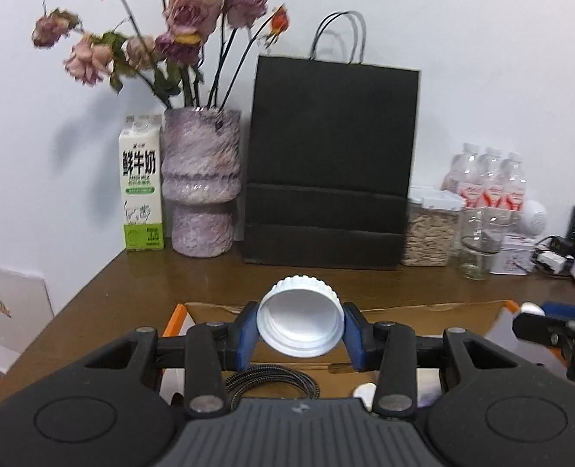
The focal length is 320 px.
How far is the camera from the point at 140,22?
49.0 centimetres

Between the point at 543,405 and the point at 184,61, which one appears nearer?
the point at 543,405

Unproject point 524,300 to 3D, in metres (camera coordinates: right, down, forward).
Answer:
(0.384, 0.111, 0.413)

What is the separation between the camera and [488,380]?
2.33 inches

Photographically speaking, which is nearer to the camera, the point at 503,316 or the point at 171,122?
the point at 503,316

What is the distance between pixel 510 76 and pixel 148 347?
0.763m

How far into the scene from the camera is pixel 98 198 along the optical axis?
24.10 inches

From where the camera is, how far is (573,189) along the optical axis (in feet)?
1.916

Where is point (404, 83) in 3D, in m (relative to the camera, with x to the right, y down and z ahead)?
(0.174, -0.227, 0.426)

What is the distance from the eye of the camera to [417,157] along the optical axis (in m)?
0.580

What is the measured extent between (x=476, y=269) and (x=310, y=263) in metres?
0.296

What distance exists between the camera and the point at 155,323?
34.7cm

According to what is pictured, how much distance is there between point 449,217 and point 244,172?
0.358m

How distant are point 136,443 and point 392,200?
0.491 m

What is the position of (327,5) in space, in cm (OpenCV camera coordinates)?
(6.9, -42.0, 48.4)

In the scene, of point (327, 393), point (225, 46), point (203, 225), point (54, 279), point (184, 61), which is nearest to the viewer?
point (327, 393)

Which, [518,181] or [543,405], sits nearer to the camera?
[543,405]

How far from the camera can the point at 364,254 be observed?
0.514 meters

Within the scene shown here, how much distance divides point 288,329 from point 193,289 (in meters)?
0.319

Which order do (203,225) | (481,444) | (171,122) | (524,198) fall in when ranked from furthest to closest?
(524,198) > (203,225) > (171,122) > (481,444)

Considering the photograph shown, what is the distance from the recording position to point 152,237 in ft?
1.754

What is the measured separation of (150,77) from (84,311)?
0.361 m

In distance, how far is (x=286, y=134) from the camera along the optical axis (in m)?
0.467
